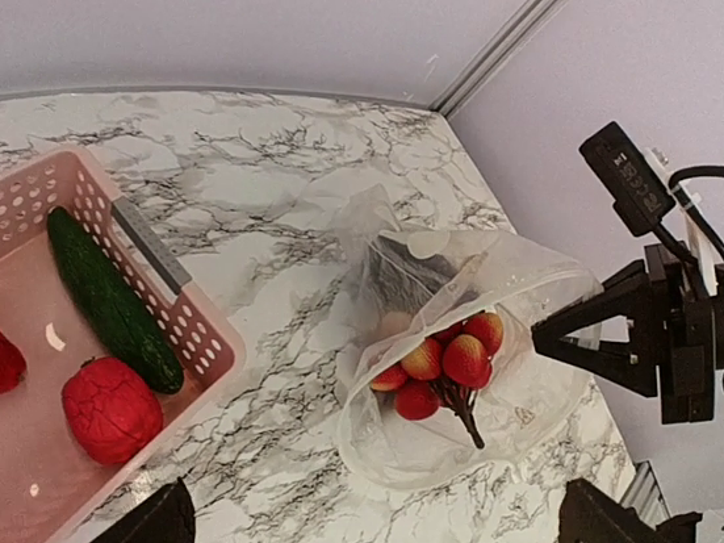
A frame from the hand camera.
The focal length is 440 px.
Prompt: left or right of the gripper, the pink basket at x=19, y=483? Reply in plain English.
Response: Measured against the claw, the pink basket at x=19, y=483 lies left.

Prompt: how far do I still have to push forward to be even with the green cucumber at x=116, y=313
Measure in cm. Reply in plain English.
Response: Along the tool axis, the green cucumber at x=116, y=313 sits beyond the tool tip by 17.4 cm.

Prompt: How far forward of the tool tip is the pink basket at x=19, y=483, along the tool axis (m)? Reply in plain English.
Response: Looking down the gripper's axis, the fingertips are behind the pink basket at x=19, y=483 by 0.072 m.

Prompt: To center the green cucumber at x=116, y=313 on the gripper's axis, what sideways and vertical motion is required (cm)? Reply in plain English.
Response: The in-plane displacement from the gripper axis to the green cucumber at x=116, y=313 amounts to 17.7 cm to the left and 4.5 cm down.

